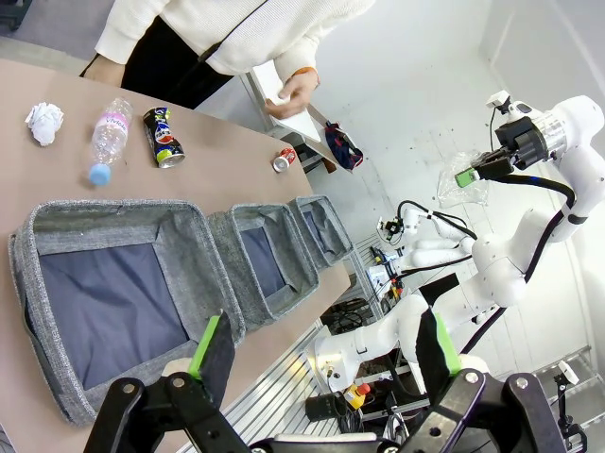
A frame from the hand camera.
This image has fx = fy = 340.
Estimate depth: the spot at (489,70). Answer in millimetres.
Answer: 3242 millimetres
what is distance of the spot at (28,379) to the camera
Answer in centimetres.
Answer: 24.0 centimetres
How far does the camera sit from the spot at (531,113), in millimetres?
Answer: 519 millimetres
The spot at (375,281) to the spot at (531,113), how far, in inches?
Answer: 67.1 inches
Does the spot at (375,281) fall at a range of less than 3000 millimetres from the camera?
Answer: Yep
